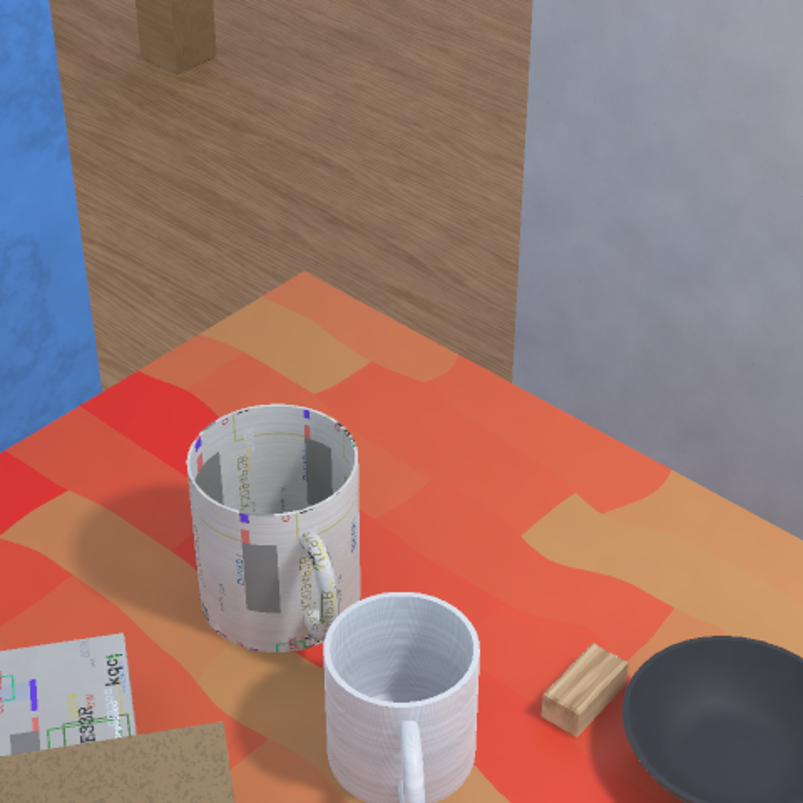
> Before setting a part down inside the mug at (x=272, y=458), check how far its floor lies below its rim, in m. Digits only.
0.10
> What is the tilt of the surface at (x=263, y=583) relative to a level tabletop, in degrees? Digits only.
90
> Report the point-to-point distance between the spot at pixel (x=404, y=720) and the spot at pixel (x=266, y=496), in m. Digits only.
0.21
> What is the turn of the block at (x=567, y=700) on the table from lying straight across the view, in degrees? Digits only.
51
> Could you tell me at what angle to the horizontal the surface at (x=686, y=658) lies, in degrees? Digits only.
62
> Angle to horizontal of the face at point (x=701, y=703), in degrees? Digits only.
33
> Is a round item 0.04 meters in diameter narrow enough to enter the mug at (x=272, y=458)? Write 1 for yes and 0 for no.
1
